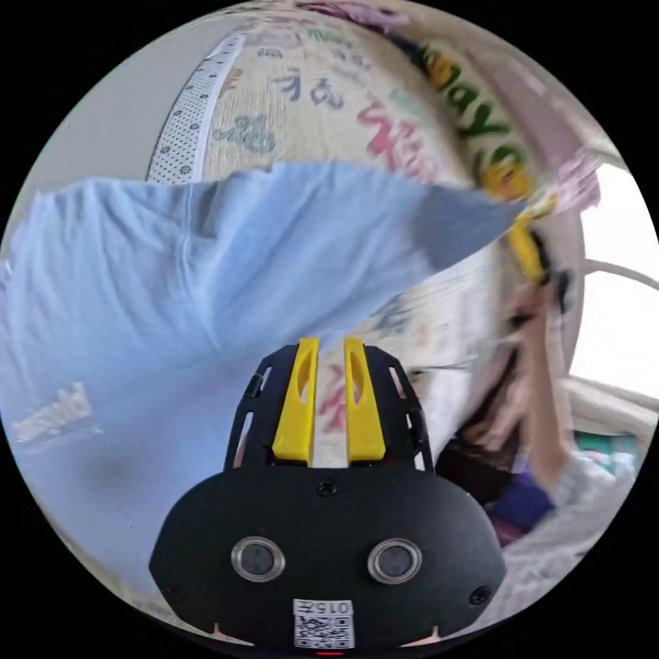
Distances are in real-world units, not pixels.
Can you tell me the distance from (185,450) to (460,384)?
50.8 cm

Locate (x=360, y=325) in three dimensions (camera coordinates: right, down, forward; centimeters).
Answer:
(3.1, -1.1, 22.3)

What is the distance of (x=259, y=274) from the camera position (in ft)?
0.509

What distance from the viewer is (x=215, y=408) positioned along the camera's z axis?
5.51 inches

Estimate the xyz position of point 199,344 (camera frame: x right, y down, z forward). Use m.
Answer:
(-0.108, 0.007, 0.134)

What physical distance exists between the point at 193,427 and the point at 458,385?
1.569ft

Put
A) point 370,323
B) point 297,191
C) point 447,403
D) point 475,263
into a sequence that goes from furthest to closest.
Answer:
1. point 475,263
2. point 447,403
3. point 370,323
4. point 297,191

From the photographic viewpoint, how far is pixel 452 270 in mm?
346

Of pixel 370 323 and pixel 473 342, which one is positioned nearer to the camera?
pixel 370 323

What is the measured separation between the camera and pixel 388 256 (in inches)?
9.09

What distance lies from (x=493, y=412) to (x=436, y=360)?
347 millimetres

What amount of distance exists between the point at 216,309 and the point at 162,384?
0.248 feet

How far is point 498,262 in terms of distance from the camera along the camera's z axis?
63.3cm

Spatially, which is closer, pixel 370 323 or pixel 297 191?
pixel 297 191

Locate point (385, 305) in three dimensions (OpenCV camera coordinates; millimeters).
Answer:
(67, -38, 240)

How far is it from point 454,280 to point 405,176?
0.765ft

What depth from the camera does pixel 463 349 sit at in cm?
44.1

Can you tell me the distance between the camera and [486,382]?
0.484 m

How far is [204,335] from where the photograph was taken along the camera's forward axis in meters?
0.137

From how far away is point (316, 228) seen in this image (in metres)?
0.173

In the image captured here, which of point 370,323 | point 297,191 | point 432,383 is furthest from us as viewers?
point 432,383

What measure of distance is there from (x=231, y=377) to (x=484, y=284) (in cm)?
73.1

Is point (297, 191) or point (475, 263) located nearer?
point (297, 191)
